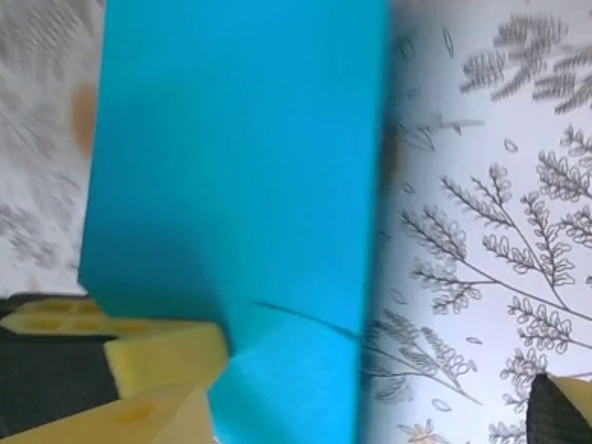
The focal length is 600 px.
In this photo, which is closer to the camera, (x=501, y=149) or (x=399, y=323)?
(x=501, y=149)

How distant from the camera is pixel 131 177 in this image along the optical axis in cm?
20.0

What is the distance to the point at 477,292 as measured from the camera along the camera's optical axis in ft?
0.573

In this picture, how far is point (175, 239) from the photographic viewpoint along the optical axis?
0.652ft

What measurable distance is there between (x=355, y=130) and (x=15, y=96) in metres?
0.297

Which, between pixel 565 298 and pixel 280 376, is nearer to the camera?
pixel 565 298

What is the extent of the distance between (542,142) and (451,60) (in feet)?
0.121

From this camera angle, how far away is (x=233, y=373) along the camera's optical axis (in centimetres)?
20.6

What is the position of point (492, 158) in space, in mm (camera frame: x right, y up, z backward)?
(56, 18, -164)

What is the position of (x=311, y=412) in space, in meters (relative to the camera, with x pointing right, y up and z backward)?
(0.006, -0.062, -0.198)

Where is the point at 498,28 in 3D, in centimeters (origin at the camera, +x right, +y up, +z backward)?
(5.6, 5.3, -15.5)

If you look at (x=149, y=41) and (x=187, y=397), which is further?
(x=149, y=41)

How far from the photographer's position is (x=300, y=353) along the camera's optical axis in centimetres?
19.3

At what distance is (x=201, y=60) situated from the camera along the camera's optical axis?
18.1cm

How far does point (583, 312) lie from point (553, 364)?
1.8 centimetres

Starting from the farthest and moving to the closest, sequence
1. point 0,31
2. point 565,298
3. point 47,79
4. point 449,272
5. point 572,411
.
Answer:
point 0,31 > point 47,79 > point 449,272 > point 565,298 > point 572,411

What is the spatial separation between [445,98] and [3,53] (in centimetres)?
32.6

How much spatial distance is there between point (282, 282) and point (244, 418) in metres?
0.055

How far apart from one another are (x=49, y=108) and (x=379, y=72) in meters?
0.258

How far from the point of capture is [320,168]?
0.175 metres

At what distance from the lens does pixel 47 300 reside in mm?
207

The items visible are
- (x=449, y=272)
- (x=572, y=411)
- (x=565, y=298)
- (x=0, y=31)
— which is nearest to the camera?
(x=572, y=411)

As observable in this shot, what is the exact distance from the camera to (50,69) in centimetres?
34.9
